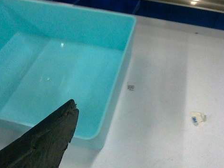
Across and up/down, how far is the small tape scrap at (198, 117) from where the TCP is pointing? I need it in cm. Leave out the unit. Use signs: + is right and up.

[9.7, -19.3]

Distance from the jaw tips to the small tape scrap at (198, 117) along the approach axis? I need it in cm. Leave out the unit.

17.8

